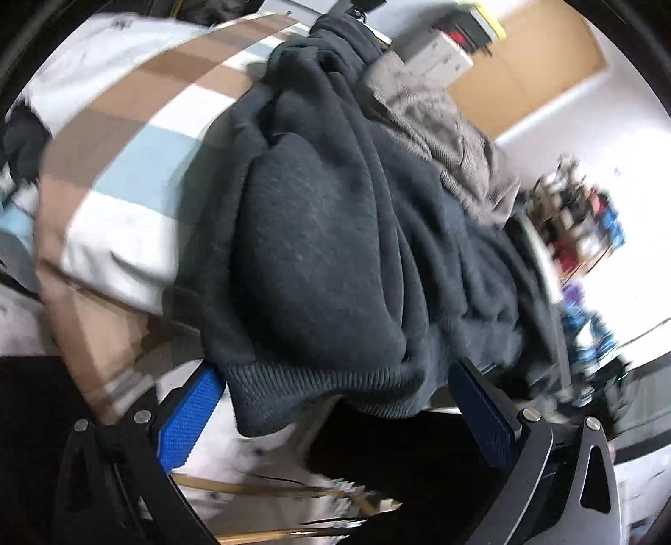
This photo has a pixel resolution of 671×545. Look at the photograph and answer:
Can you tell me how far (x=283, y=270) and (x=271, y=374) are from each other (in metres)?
0.04

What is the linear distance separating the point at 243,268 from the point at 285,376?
4.2cm

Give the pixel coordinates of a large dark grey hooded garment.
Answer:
(332,234)

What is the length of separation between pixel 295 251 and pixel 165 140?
118 millimetres

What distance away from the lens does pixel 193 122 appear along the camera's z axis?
13.3cm

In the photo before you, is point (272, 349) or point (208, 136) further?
point (208, 136)

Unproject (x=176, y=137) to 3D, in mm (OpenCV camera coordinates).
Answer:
(-96, -84, 123)

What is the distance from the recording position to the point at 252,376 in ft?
0.28

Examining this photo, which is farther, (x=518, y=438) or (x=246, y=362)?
(x=246, y=362)

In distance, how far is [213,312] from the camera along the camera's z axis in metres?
0.09

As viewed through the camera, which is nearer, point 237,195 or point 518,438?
point 518,438

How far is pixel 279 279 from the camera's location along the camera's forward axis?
3.29 inches

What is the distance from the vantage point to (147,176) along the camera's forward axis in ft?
0.36

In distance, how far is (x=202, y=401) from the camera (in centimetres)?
7.7

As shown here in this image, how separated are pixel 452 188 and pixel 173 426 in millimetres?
324

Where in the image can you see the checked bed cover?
(124, 137)

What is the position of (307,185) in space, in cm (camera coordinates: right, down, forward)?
(-1.1, -3.4, 9.8)

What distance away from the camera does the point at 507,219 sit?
0.41 meters

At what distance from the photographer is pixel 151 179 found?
0.360 ft
